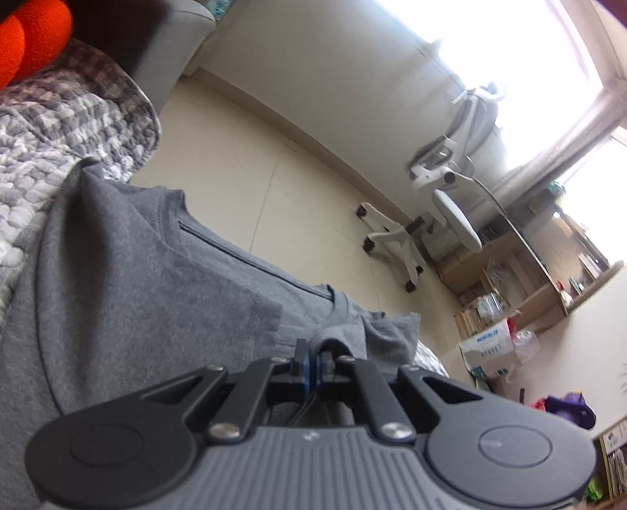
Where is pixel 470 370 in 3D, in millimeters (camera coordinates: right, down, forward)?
(960, 564, 1497)

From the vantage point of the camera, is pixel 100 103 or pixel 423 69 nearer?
pixel 100 103

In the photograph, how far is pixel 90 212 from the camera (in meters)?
0.127

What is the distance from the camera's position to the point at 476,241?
1285mm

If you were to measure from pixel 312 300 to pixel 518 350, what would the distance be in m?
1.614

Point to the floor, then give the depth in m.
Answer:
(242, 157), 1.224 m

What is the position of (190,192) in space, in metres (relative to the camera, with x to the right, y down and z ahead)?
(-0.395, -0.276, 0.885)

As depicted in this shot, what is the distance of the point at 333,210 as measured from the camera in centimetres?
149.9

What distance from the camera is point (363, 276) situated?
1.283m

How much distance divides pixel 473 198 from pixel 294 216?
1.479 meters

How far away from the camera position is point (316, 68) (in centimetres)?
145.0

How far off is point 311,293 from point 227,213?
760mm

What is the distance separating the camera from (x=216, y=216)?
899 millimetres

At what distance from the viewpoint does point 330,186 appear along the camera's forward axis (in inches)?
66.31

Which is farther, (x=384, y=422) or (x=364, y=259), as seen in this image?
(x=364, y=259)

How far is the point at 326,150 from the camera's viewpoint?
1815mm

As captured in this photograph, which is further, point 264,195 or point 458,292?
point 458,292

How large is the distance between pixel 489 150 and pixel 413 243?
3.292ft
